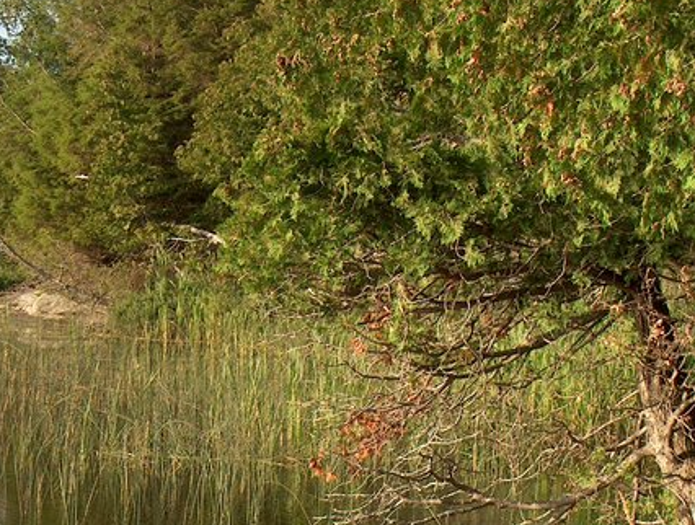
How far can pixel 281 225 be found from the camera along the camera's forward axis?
5.83 metres

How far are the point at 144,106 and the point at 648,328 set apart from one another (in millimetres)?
16657

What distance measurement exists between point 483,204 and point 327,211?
0.74m

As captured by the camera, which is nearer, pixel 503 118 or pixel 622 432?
pixel 503 118

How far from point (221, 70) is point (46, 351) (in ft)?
27.4

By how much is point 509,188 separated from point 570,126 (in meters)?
0.64

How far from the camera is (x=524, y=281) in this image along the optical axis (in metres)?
6.18

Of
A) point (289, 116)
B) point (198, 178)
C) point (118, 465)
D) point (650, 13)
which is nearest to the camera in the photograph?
point (650, 13)

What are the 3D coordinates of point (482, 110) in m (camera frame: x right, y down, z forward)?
(0.58, -0.66, 5.41)

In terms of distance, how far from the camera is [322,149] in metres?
5.81

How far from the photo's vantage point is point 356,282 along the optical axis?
6.28 m

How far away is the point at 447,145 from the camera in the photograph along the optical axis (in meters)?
5.75

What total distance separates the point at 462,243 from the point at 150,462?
475cm

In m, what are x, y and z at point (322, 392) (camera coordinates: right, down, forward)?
(-0.20, 1.02, 9.64)

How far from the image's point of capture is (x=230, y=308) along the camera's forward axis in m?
12.8

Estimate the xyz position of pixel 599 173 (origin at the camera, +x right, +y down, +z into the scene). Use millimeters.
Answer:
(1002, -352, 4964)

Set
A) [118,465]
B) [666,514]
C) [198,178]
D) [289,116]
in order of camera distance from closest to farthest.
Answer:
[289,116]
[666,514]
[118,465]
[198,178]

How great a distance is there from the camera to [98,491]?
9.31 metres

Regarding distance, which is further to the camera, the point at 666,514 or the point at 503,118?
the point at 666,514

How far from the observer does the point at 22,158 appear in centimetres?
2800

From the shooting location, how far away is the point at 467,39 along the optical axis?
5137 mm

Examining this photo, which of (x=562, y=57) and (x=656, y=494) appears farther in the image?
(x=656, y=494)

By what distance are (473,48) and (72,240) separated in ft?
64.0
